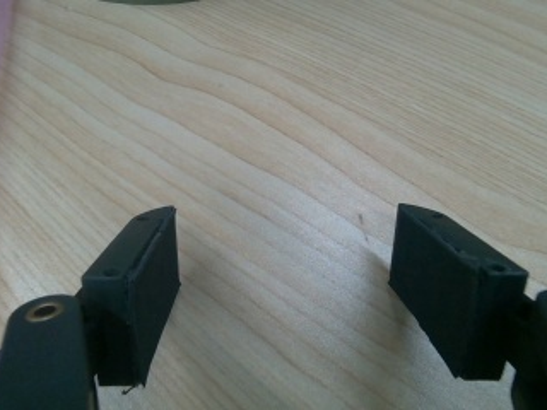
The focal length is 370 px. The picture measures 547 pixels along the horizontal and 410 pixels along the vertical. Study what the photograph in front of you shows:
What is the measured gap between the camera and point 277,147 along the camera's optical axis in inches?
5.19

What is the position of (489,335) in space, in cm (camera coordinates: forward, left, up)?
(6.5, -3.7, -2.2)

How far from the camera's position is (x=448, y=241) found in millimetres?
72

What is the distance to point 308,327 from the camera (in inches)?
3.97

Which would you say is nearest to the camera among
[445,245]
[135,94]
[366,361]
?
[445,245]

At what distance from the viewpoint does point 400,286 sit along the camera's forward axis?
103 mm

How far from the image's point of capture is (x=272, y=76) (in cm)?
15.1

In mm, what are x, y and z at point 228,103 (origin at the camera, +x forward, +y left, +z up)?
(142, 17, 39)

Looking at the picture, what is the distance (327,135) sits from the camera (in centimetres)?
13.6

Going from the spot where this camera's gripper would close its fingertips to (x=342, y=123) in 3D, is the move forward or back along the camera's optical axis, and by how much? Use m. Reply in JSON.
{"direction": "forward", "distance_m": 0.026}

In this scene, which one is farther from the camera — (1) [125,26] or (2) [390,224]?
(1) [125,26]

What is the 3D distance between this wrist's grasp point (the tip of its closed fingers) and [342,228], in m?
0.019

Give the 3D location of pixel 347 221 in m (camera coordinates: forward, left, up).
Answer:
(0.118, -0.023, -0.005)

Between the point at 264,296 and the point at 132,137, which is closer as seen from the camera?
the point at 264,296

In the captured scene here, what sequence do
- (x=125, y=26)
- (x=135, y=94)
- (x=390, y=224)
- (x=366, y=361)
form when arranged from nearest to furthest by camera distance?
(x=366, y=361) < (x=390, y=224) < (x=135, y=94) < (x=125, y=26)

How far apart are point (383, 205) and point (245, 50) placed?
0.294 feet

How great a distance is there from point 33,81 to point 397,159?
0.145 metres

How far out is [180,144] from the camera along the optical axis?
131 millimetres

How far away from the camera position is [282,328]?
100mm

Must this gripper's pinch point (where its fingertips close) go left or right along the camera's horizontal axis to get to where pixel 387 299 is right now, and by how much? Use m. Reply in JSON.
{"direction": "right", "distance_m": 0.028}

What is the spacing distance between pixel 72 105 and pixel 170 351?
4.00 inches

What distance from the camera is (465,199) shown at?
4.88 inches

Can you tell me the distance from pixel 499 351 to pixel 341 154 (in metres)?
0.080

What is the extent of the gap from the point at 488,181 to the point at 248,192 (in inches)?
3.16

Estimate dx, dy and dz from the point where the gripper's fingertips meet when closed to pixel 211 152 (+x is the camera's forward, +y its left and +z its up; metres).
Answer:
(0.017, 0.025, 0.025)

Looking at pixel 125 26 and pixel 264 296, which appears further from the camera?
pixel 125 26

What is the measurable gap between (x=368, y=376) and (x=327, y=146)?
0.075 metres
